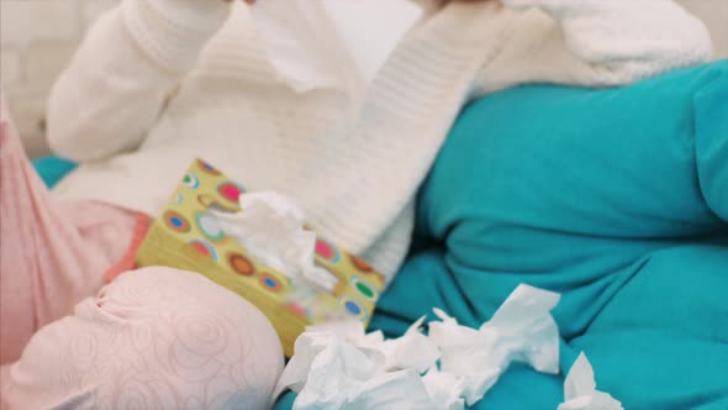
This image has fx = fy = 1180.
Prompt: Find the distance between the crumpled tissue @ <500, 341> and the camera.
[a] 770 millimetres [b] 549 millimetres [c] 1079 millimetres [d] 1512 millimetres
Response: [c]

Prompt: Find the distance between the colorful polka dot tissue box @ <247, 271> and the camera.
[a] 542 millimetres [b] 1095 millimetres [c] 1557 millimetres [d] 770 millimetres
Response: [b]

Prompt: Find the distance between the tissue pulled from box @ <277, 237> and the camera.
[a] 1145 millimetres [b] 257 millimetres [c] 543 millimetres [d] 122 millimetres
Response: [a]

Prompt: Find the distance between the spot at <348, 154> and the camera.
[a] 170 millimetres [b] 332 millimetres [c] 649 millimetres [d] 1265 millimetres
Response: [d]

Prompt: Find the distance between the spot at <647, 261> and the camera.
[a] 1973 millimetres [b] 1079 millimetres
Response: [b]

